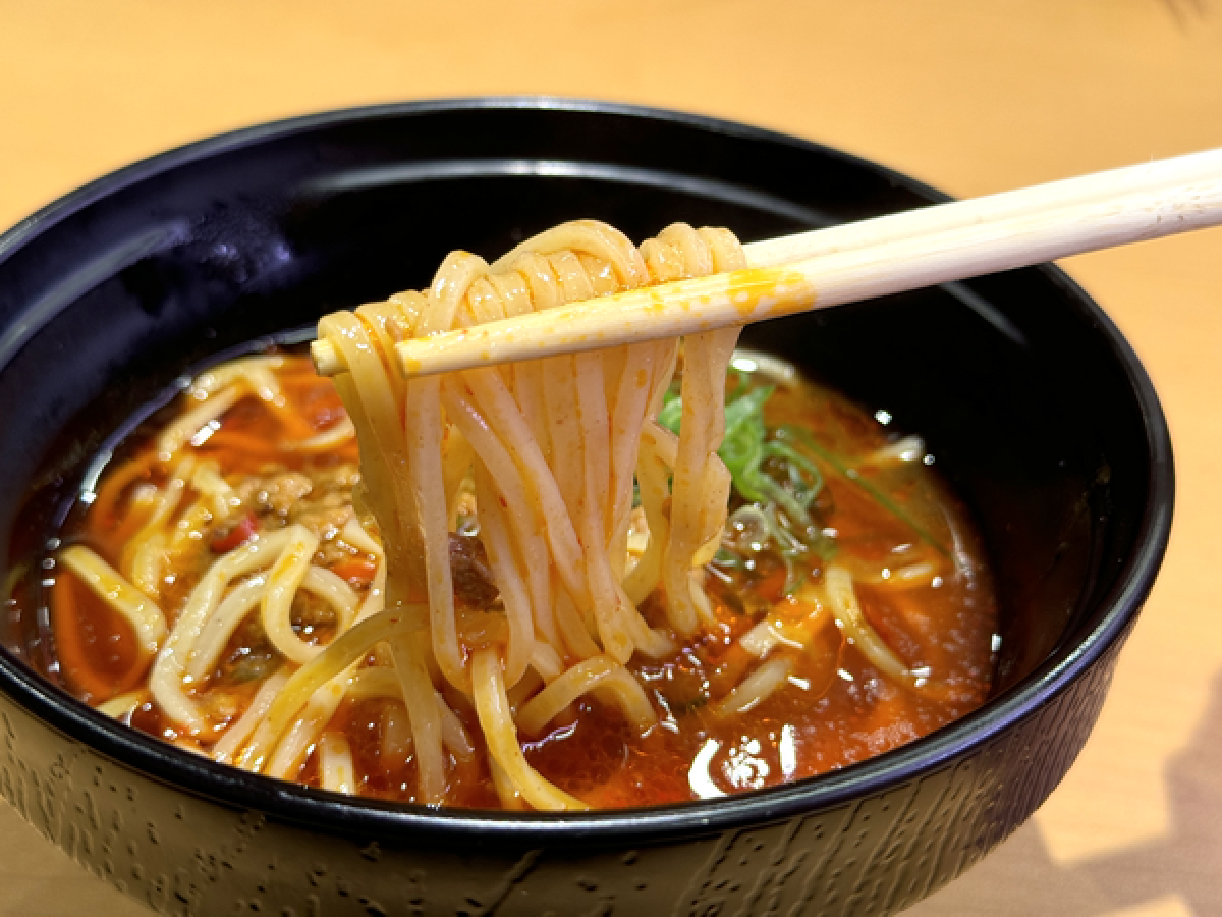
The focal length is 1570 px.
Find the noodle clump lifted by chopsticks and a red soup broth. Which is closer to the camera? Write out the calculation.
Noodle clump lifted by chopsticks: pixel (534, 496), depth ≈ 17.9 cm
Red soup broth: pixel (687, 687), depth ≈ 19.9 cm
Depths: 17.9 < 19.9
Closer: noodle clump lifted by chopsticks
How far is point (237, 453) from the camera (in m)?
0.23
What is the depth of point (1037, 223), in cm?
17.3
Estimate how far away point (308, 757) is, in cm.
18.9
